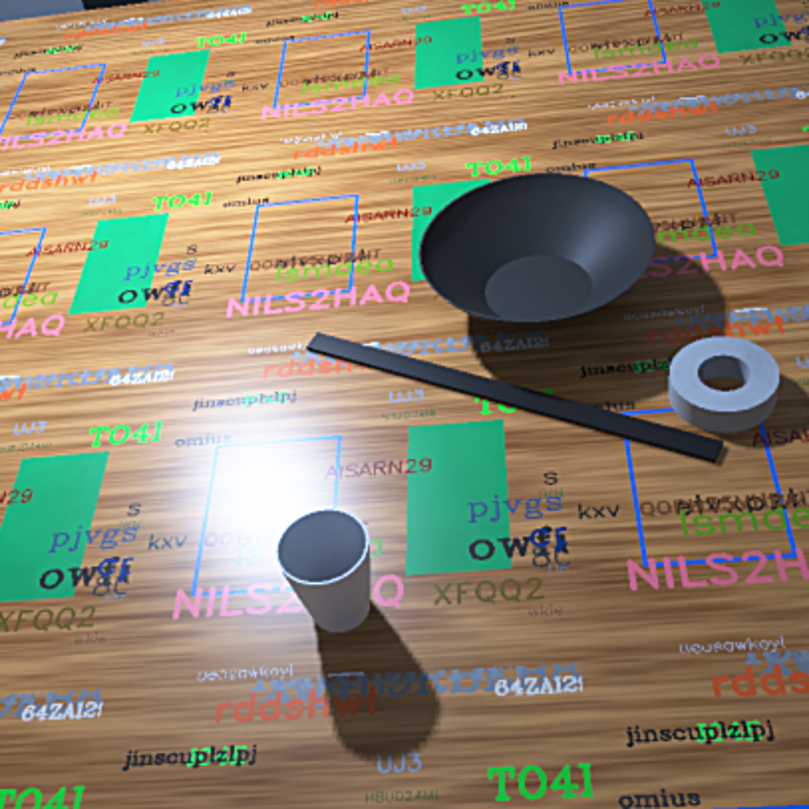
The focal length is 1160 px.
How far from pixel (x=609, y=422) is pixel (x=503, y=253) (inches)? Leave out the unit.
7
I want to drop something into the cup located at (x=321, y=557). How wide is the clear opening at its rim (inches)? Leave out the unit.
2
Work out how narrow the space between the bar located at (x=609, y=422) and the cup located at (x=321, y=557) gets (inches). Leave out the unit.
6
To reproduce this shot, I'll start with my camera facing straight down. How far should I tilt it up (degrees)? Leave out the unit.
45
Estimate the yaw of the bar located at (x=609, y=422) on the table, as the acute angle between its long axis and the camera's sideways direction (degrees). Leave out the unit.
28
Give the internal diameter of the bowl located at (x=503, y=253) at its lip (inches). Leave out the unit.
6
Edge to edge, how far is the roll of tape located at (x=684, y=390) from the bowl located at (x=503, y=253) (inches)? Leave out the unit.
2
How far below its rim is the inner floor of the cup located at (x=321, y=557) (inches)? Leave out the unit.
2
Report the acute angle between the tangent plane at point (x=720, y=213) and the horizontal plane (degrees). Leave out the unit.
0
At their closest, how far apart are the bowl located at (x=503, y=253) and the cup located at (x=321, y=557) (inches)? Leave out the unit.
7
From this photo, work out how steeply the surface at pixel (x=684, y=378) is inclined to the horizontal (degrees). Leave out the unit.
1
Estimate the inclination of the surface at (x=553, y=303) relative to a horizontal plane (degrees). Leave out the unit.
0
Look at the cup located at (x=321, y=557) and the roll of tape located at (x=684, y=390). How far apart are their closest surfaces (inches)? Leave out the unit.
9
